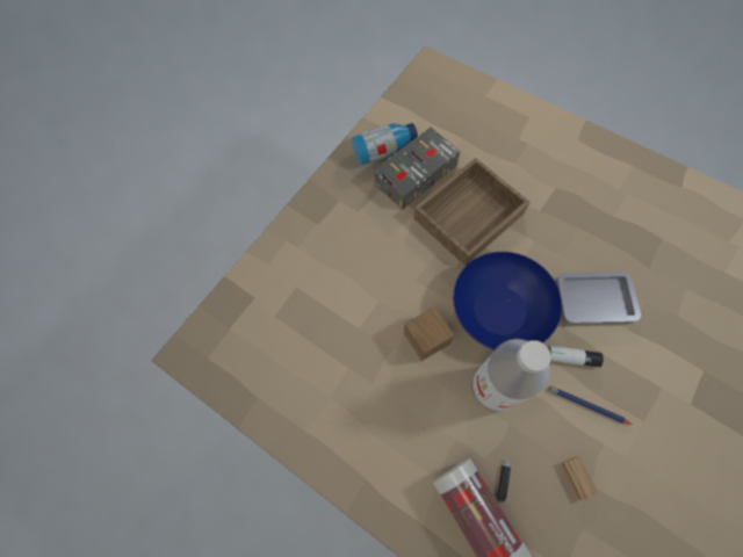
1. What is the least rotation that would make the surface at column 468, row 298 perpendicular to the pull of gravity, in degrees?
36 degrees.
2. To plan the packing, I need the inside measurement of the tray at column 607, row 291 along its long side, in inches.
3.6 inches.
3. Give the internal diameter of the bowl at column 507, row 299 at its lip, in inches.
5.8 inches.
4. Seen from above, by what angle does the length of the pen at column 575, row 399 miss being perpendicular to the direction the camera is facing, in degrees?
25 degrees.
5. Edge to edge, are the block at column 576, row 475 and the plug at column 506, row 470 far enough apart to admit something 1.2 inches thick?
Yes.
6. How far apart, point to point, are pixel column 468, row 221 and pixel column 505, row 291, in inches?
5.0 inches.
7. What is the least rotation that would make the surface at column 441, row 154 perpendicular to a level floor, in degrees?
89 degrees.
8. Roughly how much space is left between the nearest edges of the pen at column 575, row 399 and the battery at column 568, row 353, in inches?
1.3 inches.
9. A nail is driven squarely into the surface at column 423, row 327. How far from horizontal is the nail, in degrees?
90 degrees.
